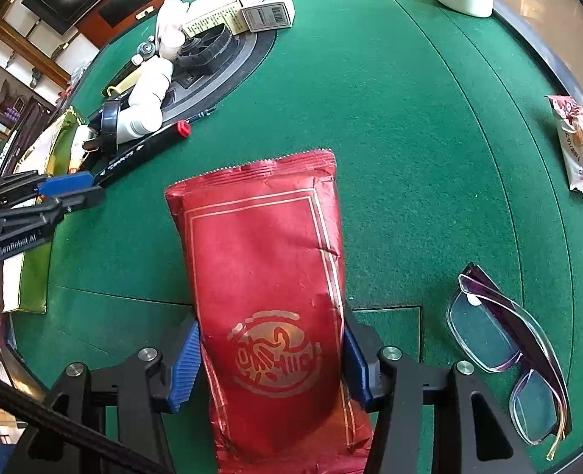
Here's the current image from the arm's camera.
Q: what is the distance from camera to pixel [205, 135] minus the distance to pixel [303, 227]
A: 9.0 cm.
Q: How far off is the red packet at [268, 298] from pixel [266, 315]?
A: 0.6 cm.
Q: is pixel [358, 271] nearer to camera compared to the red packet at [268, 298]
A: No.
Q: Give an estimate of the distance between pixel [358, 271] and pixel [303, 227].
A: 4.6 cm.
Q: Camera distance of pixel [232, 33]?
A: 20.6 cm.
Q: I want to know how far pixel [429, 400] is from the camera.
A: 7.0 cm.
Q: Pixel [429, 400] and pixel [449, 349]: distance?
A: 4.2 cm.
